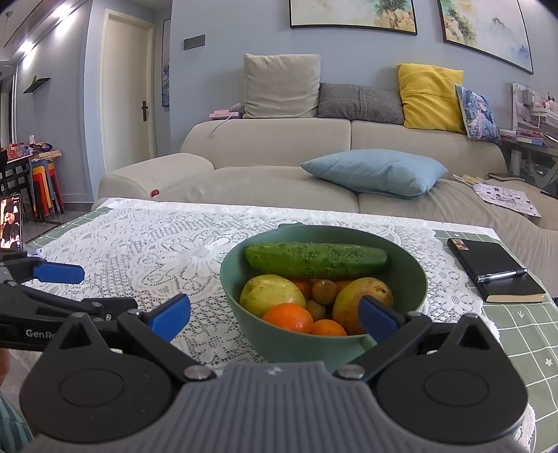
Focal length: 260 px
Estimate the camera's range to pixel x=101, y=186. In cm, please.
95.4
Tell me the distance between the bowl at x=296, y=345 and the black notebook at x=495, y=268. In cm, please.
40.6
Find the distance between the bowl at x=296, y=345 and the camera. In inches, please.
6.3
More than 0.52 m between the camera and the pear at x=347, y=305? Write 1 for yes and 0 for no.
0
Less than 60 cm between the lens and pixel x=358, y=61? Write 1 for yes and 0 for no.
0
